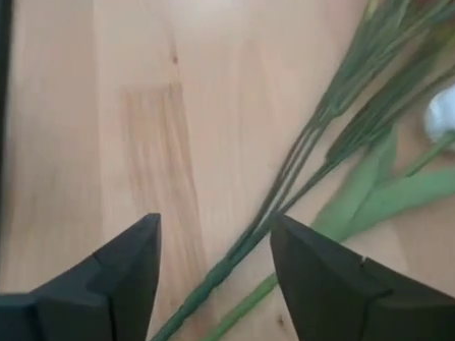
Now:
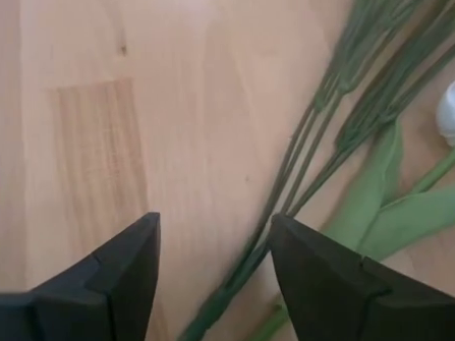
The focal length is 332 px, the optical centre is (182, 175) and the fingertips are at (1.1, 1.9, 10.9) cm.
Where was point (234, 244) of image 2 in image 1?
[242, 226]
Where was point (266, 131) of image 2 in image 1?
[285, 128]
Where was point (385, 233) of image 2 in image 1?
[374, 208]
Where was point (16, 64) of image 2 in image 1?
[92, 68]
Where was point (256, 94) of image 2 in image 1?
[279, 98]
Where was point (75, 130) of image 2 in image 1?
[138, 122]
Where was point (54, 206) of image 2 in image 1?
[123, 183]
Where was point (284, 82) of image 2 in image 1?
[301, 90]
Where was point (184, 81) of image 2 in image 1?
[223, 87]
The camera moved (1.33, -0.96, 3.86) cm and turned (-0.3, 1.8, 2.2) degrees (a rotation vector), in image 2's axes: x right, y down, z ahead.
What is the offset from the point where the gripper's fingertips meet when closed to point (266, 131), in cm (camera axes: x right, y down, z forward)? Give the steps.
Same point in image 1: (285, 128)
Lens distortion: small
With the camera's turn undone = (285, 128) rotated by (0.3, -1.8, -2.2) degrees = (272, 123)
Disparity in y = 123 - 131 = -8 px, too small to triangulate
Depth by eye ≈ 13.6 cm
Right of the camera = (x - centre x) · depth / focal length = (266 - 182) · 13.6 / 332 = 3.4 cm
Down from the camera = (y - centre y) · depth / focal length = (131 - 175) · 13.6 / 332 = -1.8 cm
Offset = (right, down, depth) - fingertips = (3.4, -1.8, 13.6) - (1.1, 1.9, 10.9) = (2.3, -3.7, 2.7) cm
Is that point where the fingertips would close? no
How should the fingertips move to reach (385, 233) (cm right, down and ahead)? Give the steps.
Same point in image 1: (374, 208)
Lens distortion: small
With the camera's turn undone = (374, 208) rotated by (0.3, -1.8, -2.2) degrees = (361, 199)
Disparity in y = 199 - 233 = -34 px
Pixels from centre = 199 - 175 = 24 px
Depth = (focal length · move down - pixels from centre · move ahead) / disparity = (332 · (-0.96) - 24 · 3.86) / (-34) = (-318.72 - 92.64) / (-34) = -411.36 / (-34) = 12.1 cm
Right of the camera = (x - centre x) · depth / focal length = (385 - 182) · 12.1 / 332 = 7.4 cm
Down from the camera = (y - centre y) · depth / focal length = (233 - 175) · 12.1 / 332 = 2.1 cm
Offset = (right, down, depth) - fingertips = (7.4, 2.1, 12.1) - (1.1, 1.9, 10.9) = (6.3, 0.2, 1.2) cm
Is that point where the fingertips would close? no
